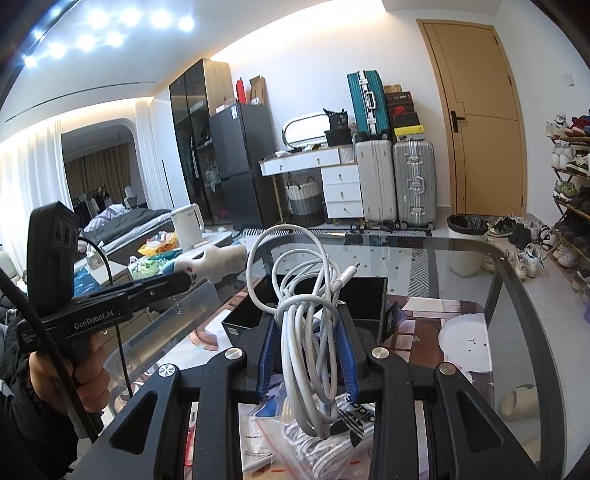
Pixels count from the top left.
Query: Determine the distance from the surface at 302,121 to the surface at 293,333.
Result: Around 2.49 m.
Query: At what distance from the camera does the surface at 302,121 appear?
Result: The surface at 302,121 sits about 2.11 m away.
Query: Estimate the distance that separates the surface at 401,114 and the surface at 304,197.
Result: About 1.18 m apart.
Query: Estimate the distance that separates the surface at 336,122 and the surface at 446,113.
Result: Somewhere around 1.10 m.
Query: i need the depth for the surface at 336,122
Result: Estimated at 1.70 m.
Query: How far into the scene is the surface at 446,113, counting from the camera?
Result: That's 1.52 m.
Query: Going by depth from the camera, is the surface at 448,254 the nearer one relative to the surface at 304,197? Write 1 for yes and 0 for no.
Result: 1
Query: In this picture, how far from the camera is the surface at 401,114?
Result: Its depth is about 1.49 m.
